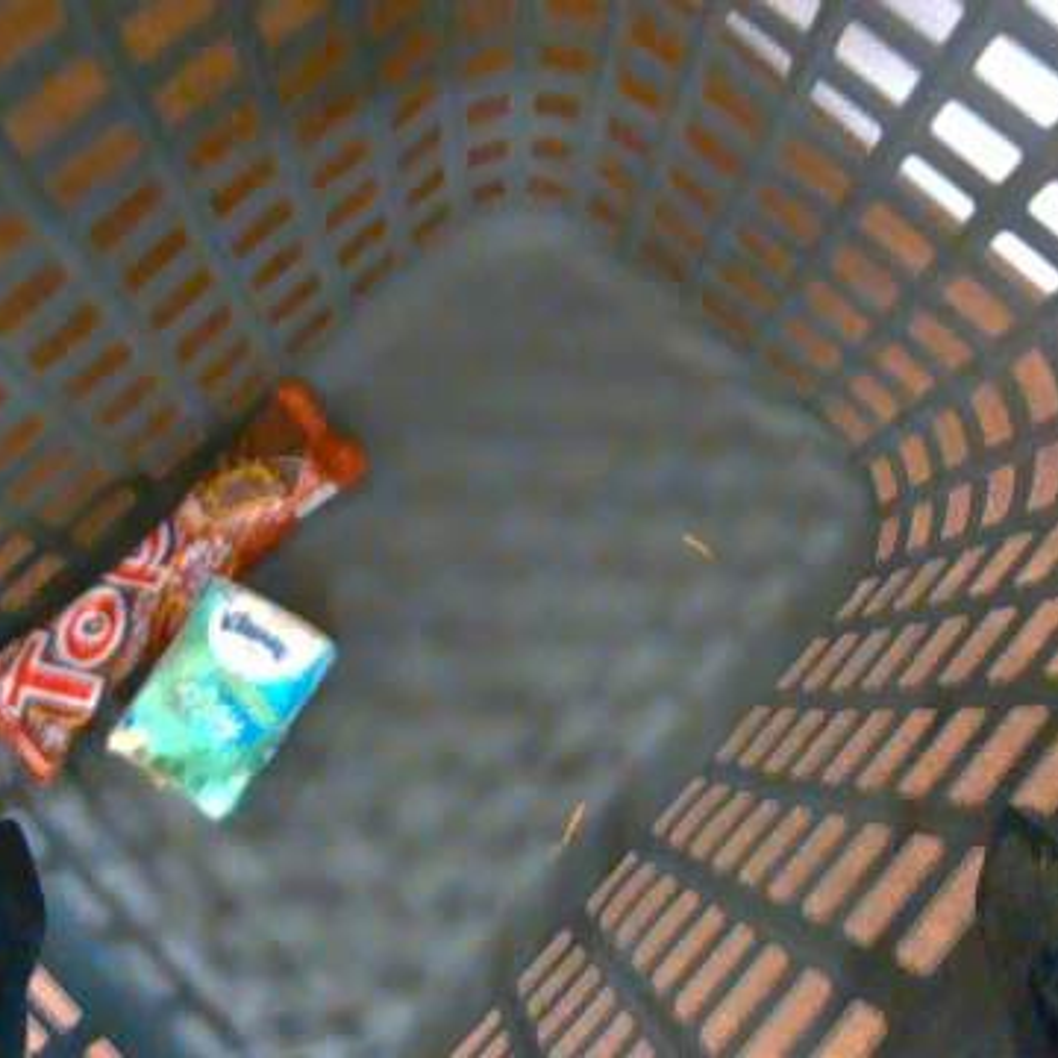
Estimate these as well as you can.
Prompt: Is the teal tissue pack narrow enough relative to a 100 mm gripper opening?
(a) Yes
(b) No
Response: (a) Yes

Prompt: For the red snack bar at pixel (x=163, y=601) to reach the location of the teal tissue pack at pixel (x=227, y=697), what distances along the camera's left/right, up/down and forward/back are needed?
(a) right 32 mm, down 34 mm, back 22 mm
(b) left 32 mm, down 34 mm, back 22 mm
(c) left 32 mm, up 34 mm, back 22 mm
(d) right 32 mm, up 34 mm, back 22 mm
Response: (a) right 32 mm, down 34 mm, back 22 mm

